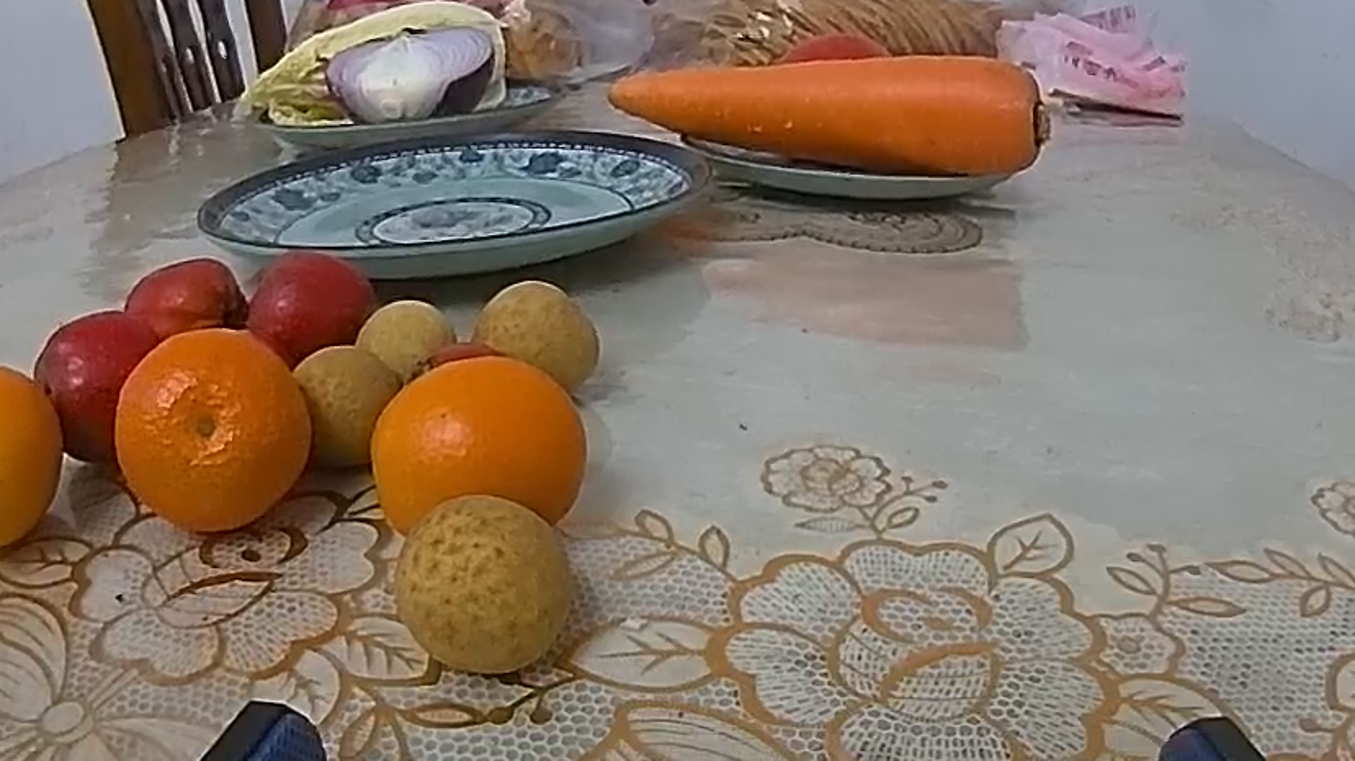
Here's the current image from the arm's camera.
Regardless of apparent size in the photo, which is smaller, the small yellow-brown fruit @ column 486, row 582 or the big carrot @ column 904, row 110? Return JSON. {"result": "small yellow-brown fruit"}
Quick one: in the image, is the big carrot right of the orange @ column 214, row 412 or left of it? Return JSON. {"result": "right"}
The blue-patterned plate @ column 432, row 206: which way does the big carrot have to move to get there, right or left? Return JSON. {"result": "left"}
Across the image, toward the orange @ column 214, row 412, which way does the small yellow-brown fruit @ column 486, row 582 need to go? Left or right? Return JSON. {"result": "left"}
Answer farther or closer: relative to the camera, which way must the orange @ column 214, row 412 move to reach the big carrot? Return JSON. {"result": "farther"}
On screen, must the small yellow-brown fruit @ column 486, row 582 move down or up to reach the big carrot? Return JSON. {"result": "up"}
